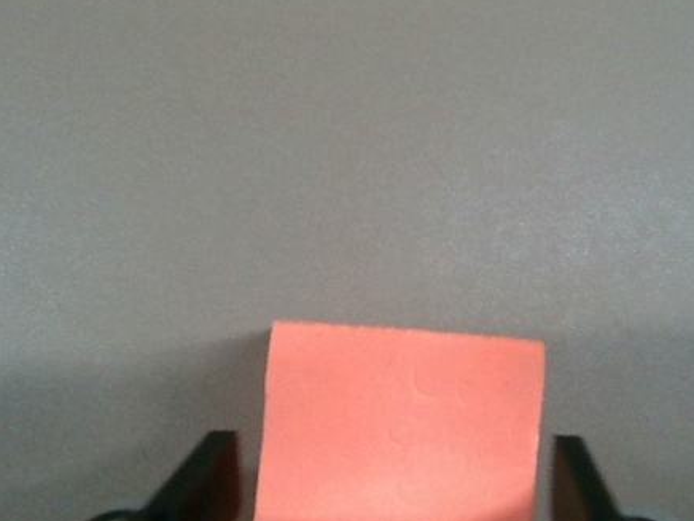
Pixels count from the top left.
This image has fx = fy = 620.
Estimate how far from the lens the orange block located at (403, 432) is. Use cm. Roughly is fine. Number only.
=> 12
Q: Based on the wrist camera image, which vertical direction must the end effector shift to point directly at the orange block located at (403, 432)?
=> up
